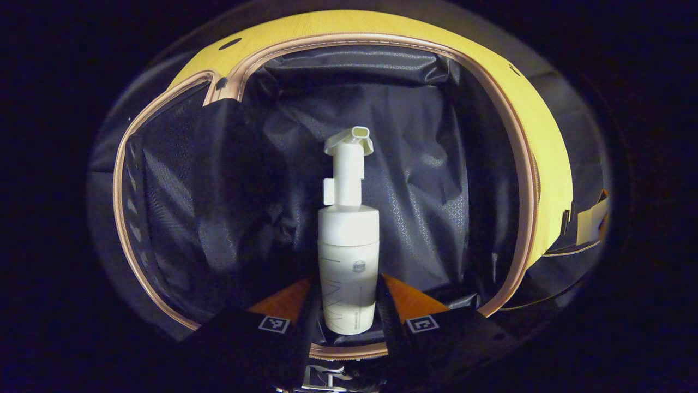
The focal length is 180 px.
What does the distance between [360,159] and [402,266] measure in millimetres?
131

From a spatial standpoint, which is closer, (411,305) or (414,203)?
(411,305)

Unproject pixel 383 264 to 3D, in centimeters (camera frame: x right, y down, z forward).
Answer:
(3.1, 7.4, 16.7)

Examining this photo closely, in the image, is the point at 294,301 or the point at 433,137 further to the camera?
the point at 433,137

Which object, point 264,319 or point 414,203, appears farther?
point 414,203

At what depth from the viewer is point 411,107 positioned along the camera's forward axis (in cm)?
16.1

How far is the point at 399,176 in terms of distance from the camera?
0.539 feet

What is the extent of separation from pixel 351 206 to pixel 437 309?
87 mm

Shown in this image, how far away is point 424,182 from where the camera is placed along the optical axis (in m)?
0.165

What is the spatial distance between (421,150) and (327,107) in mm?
108

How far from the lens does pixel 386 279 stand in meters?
0.117

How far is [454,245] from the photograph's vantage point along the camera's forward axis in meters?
0.170

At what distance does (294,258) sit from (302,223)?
42 millimetres

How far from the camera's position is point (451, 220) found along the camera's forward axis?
0.168 metres

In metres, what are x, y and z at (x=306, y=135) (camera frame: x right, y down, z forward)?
(-0.044, -0.069, 0.152)

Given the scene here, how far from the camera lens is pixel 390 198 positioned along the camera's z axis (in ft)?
0.541

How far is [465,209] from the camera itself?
16.9cm

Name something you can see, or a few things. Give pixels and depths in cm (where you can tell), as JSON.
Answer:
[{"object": "open suitcase", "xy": [523, 164]}, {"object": "white pump bottle", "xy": [348, 256], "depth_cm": 9.8}]
